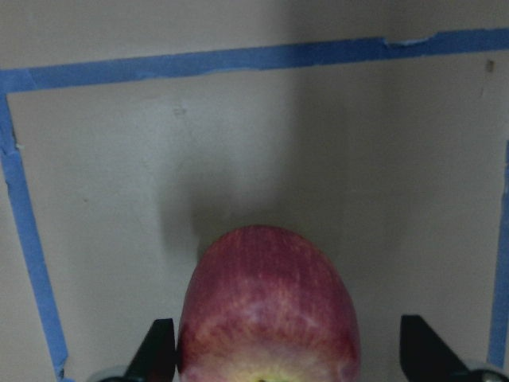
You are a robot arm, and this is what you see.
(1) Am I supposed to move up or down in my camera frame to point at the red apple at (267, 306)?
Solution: up
